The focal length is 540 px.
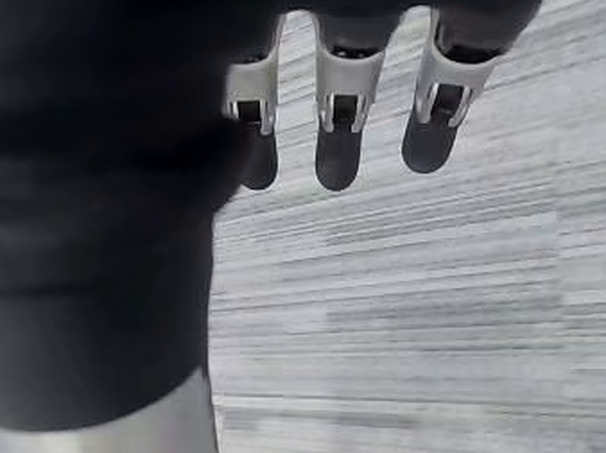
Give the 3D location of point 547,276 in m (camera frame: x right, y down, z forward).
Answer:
(0.256, 0.054, 0.584)

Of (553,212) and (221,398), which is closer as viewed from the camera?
(553,212)

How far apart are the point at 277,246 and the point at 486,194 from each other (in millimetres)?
295

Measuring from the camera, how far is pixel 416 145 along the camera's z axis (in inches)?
6.98

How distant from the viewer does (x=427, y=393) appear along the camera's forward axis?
61.0 cm

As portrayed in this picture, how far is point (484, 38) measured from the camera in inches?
4.60

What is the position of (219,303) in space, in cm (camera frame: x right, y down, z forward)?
(-12.9, 11.9, 82.6)

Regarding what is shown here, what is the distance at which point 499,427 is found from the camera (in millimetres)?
561

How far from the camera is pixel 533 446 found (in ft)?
1.77

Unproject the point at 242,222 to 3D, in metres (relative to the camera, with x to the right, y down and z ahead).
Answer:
(-0.094, -0.005, 0.848)

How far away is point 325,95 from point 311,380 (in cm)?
58.0

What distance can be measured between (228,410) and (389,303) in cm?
28.7

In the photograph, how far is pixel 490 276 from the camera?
61.5 cm

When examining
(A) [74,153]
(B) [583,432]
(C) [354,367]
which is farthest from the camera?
(C) [354,367]

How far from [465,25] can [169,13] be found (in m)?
0.08

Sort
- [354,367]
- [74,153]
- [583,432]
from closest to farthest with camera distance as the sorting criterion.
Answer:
1. [74,153]
2. [583,432]
3. [354,367]

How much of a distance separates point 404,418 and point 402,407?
0.01m

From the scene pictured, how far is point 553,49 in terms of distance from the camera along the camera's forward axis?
2.170ft

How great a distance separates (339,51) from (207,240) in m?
0.10

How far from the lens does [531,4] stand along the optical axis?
0.09 metres

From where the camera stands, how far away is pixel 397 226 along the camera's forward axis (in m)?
0.70

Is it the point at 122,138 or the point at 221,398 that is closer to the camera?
the point at 122,138

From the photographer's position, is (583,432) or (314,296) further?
(314,296)
